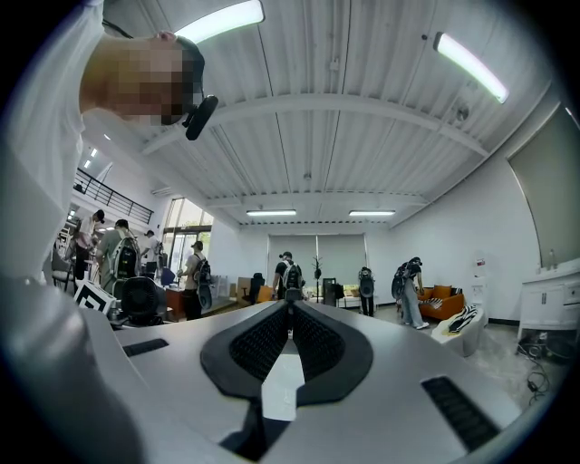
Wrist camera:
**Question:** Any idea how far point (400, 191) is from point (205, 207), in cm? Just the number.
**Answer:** 467.1

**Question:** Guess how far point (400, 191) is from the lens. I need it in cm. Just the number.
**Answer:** 256.2

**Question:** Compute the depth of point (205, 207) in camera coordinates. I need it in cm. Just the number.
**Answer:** 306.3

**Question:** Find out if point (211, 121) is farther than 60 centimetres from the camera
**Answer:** Yes.

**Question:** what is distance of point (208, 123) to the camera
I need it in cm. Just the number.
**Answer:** 112.7

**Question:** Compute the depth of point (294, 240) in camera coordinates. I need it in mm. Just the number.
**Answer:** 4729

